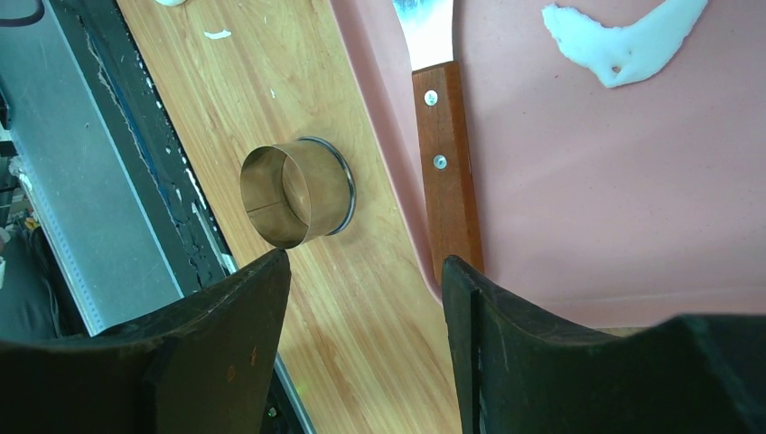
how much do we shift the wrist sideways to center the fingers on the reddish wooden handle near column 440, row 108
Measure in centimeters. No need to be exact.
3 cm right or so.
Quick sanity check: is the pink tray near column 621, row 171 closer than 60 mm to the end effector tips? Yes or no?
no
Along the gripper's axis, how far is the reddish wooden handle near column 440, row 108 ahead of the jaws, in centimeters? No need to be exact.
Estimated 7 cm.
